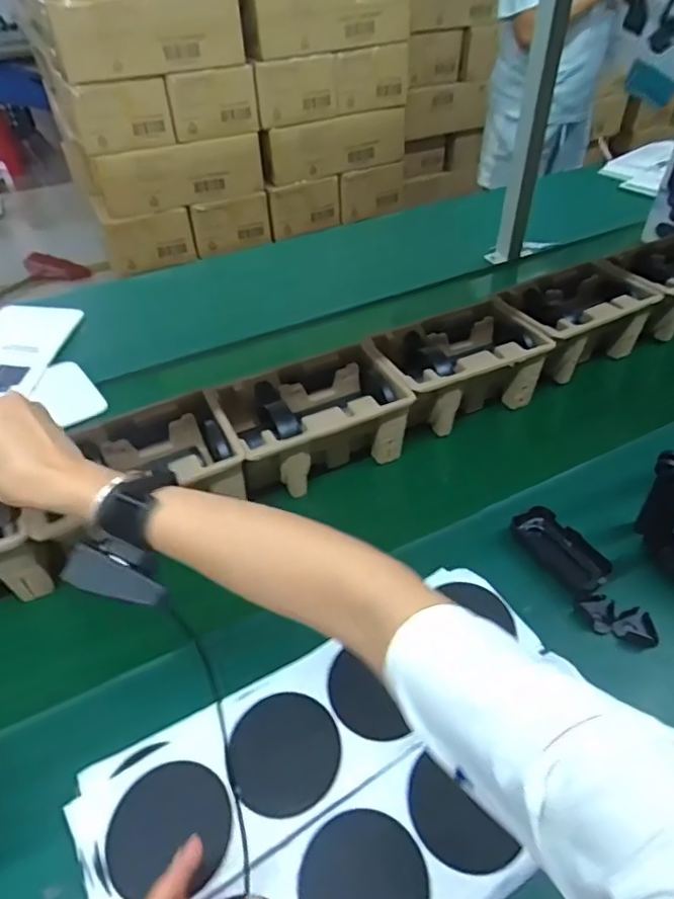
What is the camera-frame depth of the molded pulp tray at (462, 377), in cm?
80.4
